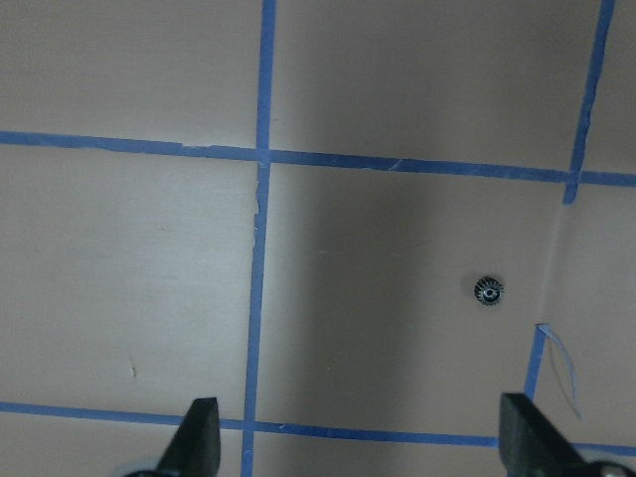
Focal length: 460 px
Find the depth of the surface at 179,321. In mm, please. The surface at 179,321 sits about 392 millimetres away.
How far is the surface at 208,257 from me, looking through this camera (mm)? 379 millimetres.
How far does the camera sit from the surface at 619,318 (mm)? The surface at 619,318 sits about 386 millimetres away.
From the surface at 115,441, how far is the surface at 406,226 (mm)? Roughly 326 millimetres in a straight line.
